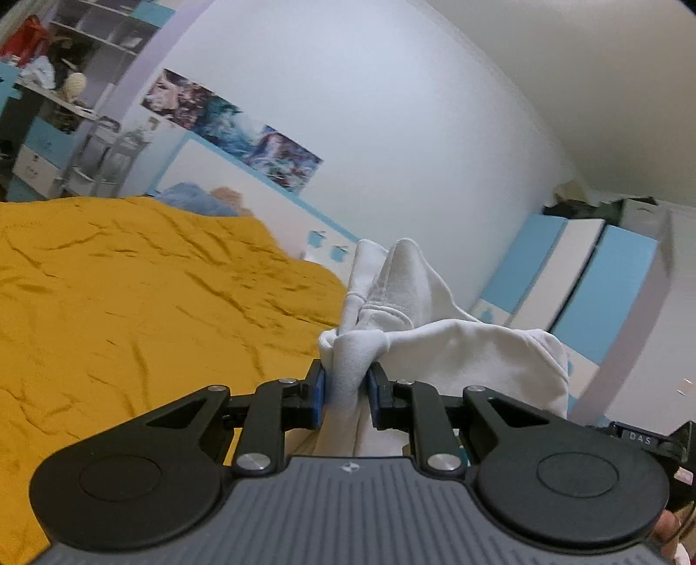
Q: Say whether the point at (150, 114) is located less than 300 cm from the camera that shot this.
A: Yes.
Q: How far does the point at (591, 269) sit from the point at (150, 114)?
A: 290 cm.
Q: How far off is the point at (220, 81) from whoever took this picture?
A: 160 cm.
Q: camera to the point at (511, 48) distance pls
A: 159 cm.
Q: I'd like the distance from the camera to the point at (563, 59).
A: 135 cm.
Q: Is the point at (186, 145) out past 370 cm from the camera?
A: No.
Q: Need depth of the point at (591, 269) from the camera.
A: 155 cm.
